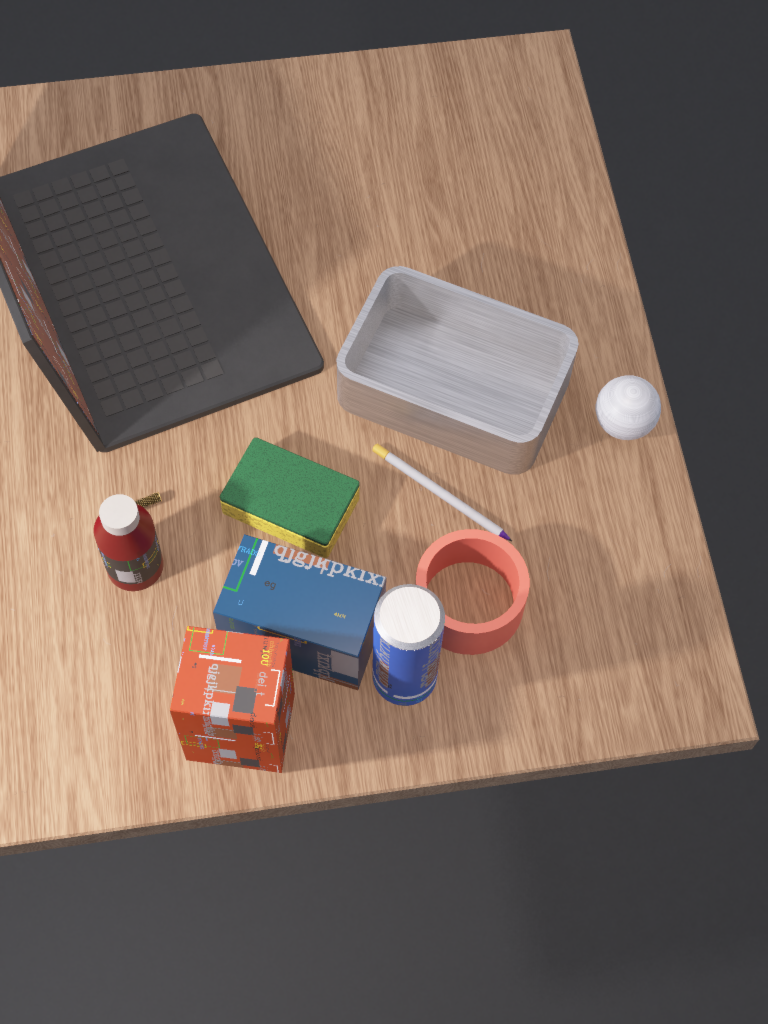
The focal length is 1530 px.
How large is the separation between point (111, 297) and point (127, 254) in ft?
0.162

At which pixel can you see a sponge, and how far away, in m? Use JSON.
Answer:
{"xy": [290, 497], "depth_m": 1.297}

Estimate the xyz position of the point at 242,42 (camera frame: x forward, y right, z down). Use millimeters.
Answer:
(2723, -251, -833)

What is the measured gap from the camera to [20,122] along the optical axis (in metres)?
1.509

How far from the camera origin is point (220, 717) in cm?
111.5

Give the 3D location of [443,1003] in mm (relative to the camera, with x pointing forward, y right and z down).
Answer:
(2003, 78, 642)

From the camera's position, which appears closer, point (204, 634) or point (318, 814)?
point (204, 634)

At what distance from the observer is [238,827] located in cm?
210.1

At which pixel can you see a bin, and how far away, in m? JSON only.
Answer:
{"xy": [455, 369], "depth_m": 1.389}

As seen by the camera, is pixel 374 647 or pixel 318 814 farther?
pixel 318 814

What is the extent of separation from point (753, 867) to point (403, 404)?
1.079m

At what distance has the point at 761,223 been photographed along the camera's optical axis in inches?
101.10

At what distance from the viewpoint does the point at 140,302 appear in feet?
4.604

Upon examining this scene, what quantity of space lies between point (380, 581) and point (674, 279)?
57.22 inches

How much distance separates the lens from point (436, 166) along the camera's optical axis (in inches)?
58.83

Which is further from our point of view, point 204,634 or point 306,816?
point 306,816

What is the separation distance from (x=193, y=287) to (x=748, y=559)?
1.171 metres

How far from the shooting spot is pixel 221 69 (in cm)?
154.4

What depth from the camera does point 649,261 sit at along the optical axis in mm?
2530
